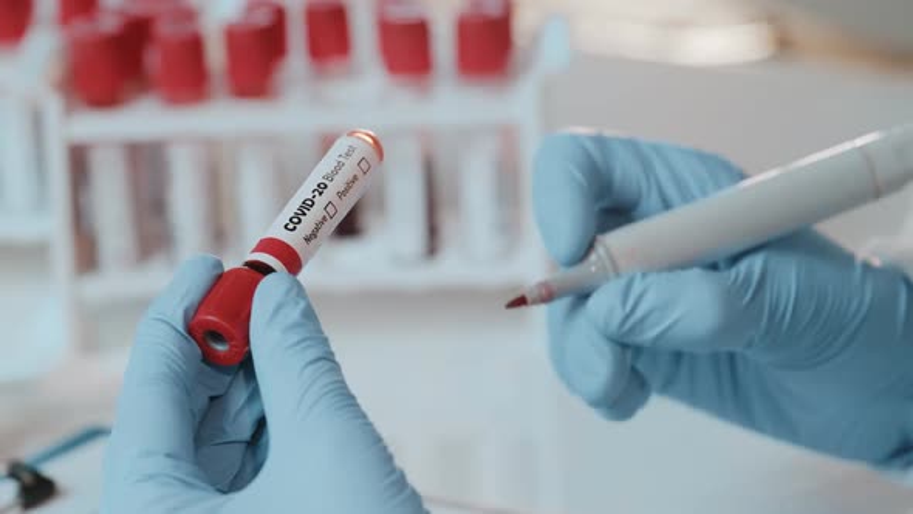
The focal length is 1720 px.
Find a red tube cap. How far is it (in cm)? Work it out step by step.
Position in the image: (226, 318)
Endpoints: (212, 361), (242, 268)
Size in pixels = sqrt((242 - 212)^2 + (361 - 268)^2) = 98 px
Physical size ≈ 2.4 cm
Distance = focal length * physical size / size in pixels = 1720 * 2.4 / 98 = 42.1 cm
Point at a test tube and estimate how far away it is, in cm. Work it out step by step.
Position in the image: (104, 158)
Endpoints: (92, 16), (119, 267)
Size in pixels = sqrt((119 - 92)^2 + (267 - 16)^2) = 252 px
Physical size ≈ 8.7 cm
Distance = focal length * physical size / size in pixels = 1720 * 8.7 / 252 = 59.4 cm
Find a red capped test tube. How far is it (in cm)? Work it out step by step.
Position in the image: (285, 245)
Endpoints: (201, 350), (375, 137)
Size in pixels = sqrt((375 - 201)^2 + (350 - 137)^2) = 275 px
Physical size ≈ 6.8 cm
Distance = focal length * physical size / size in pixels = 1720 * 6.8 / 275 = 42.5 cm
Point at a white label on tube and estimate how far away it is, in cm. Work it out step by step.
Position in the image: (327, 195)
Endpoints: (288, 243), (367, 143)
Size in pixels = sqrt((367 - 288)^2 + (243 - 143)^2) = 127 px
Physical size ≈ 3.2 cm
Distance = focal length * physical size / size in pixels = 1720 * 3.2 / 127 = 43.3 cm
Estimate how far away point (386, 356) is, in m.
0.628
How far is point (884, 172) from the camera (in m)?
0.467
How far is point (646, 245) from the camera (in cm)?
46.2
